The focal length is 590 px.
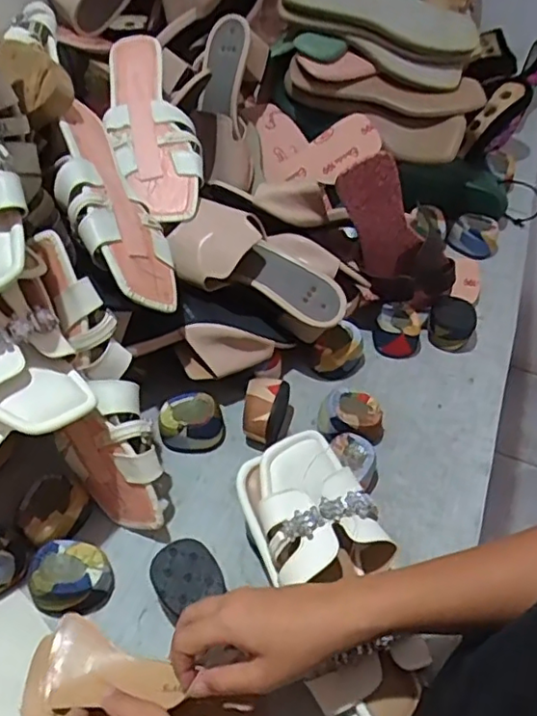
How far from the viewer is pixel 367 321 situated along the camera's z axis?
72.2 cm

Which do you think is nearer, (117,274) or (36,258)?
(36,258)

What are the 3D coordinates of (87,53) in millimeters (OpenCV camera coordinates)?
(-214, -359, 703)

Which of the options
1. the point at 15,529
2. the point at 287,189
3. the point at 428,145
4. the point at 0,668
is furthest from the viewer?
the point at 428,145

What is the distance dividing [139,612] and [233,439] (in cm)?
18.2

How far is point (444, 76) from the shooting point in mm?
683

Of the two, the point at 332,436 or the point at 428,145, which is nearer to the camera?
the point at 332,436

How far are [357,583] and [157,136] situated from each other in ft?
1.49

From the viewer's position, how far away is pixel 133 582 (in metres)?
0.49

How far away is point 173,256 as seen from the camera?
0.55 meters

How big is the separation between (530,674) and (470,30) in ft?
2.29

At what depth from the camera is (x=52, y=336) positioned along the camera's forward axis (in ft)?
1.45

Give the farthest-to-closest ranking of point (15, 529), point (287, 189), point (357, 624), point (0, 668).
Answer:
point (287, 189) > point (15, 529) > point (0, 668) > point (357, 624)

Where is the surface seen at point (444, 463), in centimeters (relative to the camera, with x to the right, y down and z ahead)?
(17.4, 10.4, 57.9)

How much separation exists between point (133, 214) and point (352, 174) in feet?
0.65

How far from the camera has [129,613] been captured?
47.7 cm

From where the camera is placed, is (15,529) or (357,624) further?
(15,529)

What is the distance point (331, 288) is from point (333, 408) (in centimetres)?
11.9

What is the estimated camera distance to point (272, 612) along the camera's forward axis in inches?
14.82

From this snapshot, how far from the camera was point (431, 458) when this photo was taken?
579 mm

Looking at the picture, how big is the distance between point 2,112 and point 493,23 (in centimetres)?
85.8

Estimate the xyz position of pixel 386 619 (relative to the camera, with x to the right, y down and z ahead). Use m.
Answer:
(0.073, 0.162, 0.363)

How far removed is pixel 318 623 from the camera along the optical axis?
367mm
